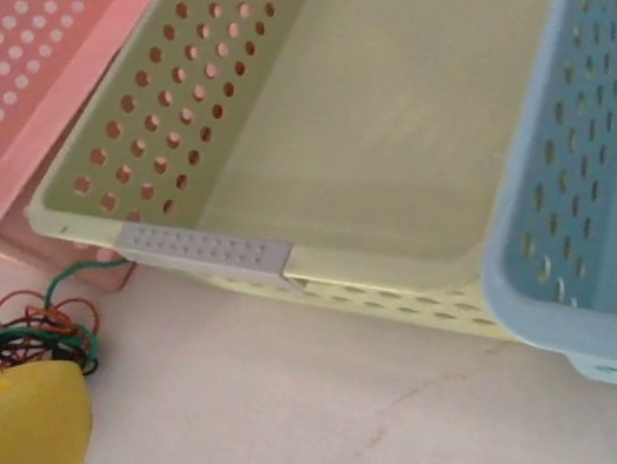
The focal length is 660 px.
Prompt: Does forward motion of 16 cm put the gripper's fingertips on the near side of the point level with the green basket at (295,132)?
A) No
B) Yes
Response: B

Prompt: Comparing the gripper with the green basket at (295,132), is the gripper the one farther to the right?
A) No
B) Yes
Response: B

